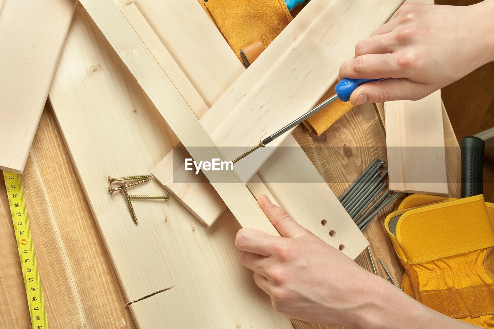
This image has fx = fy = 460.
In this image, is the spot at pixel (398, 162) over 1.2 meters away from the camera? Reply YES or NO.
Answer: NO
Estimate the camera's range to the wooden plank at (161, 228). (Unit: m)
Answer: Looks like 0.469 meters.
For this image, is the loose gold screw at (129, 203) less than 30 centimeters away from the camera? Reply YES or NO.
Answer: NO
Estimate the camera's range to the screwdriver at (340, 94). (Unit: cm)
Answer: Its depth is about 45.4 centimeters.
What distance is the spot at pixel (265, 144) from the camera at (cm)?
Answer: Roughly 47.9 centimeters.
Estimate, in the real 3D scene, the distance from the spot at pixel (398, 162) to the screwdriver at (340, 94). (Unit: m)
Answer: Around 0.154 meters.
